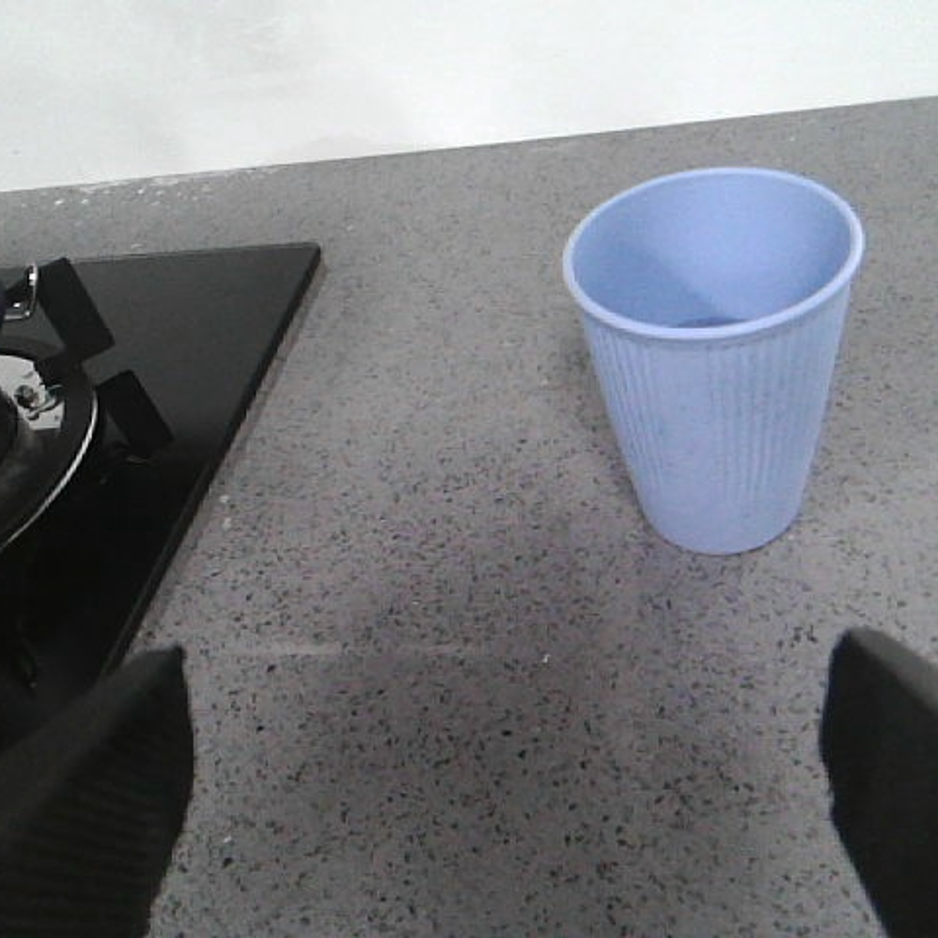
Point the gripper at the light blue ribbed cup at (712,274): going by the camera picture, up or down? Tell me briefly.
The answer is up.

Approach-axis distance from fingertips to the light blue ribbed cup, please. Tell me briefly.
0.217 m more.

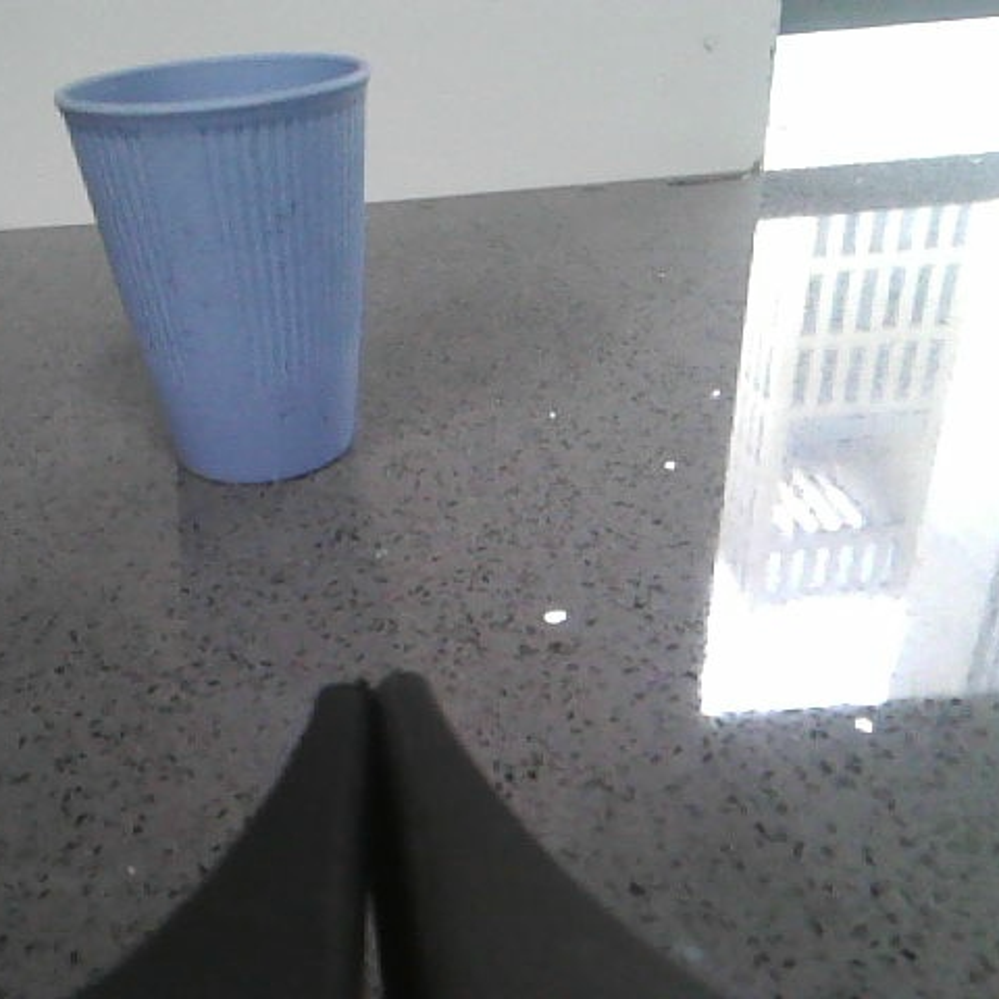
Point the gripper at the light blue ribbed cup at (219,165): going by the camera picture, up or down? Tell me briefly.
The answer is up.

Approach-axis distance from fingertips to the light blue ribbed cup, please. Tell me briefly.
0.159 m more.

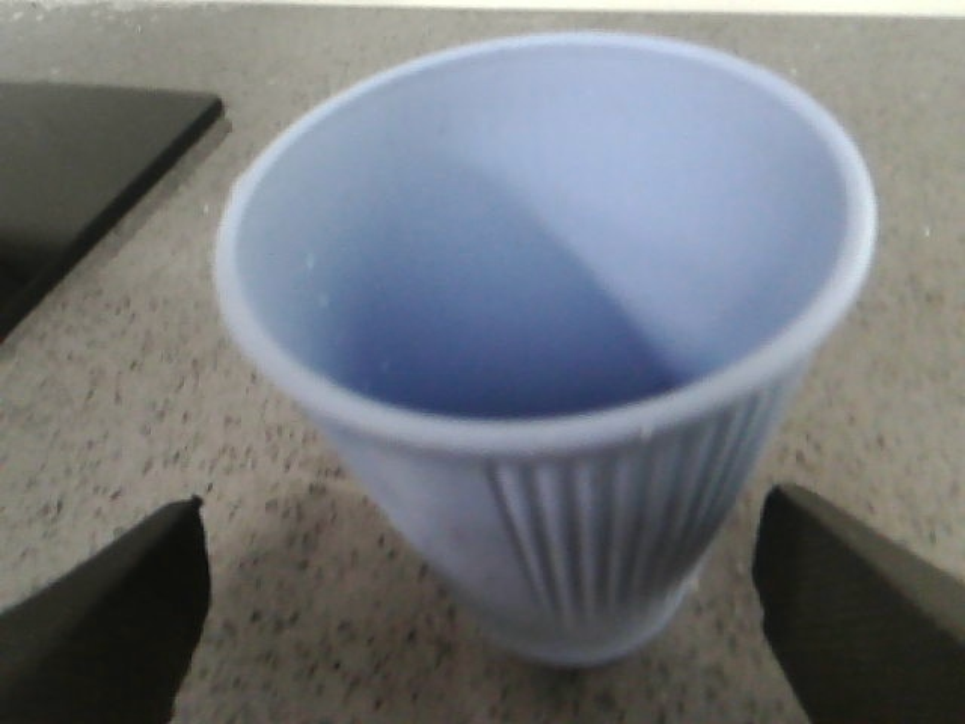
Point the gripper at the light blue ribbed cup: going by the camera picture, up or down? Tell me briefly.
The answer is up.

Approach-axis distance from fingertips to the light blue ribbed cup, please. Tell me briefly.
0.042 m more.

